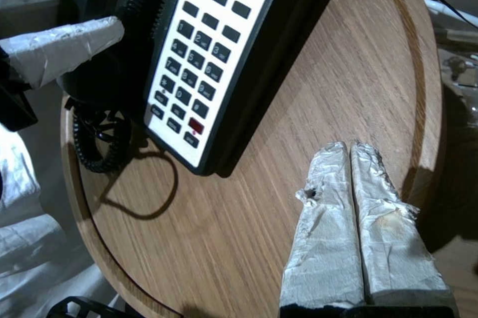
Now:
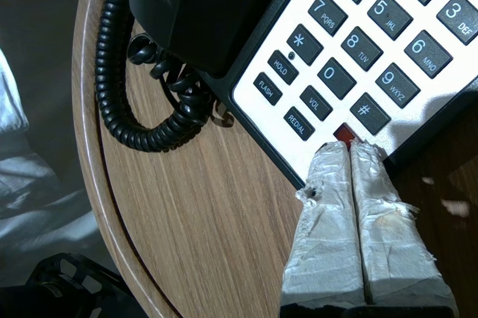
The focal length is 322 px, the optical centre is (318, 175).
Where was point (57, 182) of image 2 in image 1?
[64, 236]
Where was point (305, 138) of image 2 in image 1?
[178, 132]
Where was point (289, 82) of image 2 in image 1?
[165, 105]
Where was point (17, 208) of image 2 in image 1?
[33, 260]
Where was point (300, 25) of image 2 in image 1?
[163, 74]
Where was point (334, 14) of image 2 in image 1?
[176, 65]
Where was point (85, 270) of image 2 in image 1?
[88, 306]
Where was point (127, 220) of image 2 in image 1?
[102, 228]
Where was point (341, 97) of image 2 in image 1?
[187, 104]
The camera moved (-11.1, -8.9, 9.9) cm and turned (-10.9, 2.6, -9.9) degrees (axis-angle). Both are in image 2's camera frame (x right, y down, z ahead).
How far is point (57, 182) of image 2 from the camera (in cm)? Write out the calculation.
Match in image 1: (64, 236)
Lens distortion: small
Without the rotation = (64, 236) rotated by (10.9, -2.6, 9.9) degrees = (39, 128)
Shift in y = 128 - 182 = -54 px
Pixels from centre = 128 - 175 = -47 px
Depth = (focal length * move down - pixels from centre * move ahead) / shift = (322 * (-8.9) - (-47) * 9.9) / (-54) = (-2865.8 - (-465.3)) / (-54) = -2400.5 / (-54) = 44.5 cm
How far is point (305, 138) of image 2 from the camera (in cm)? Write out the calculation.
Match in image 1: (178, 132)
Lens distortion: small
Without the rotation = (178, 132) rotated by (10.9, -2.6, 9.9) degrees = (168, 39)
Shift in x = 168 - 305 = -137 px
Pixels from centre = 168 - 318 = -150 px
Depth = (focal length * move right - pixels from centre * move ahead) / shift = (322 * (-11.1) - (-150) * 9.9) / (-137) = (-3574.2 - (-1485)) / (-137) = -2089.2 / (-137) = 15.2 cm
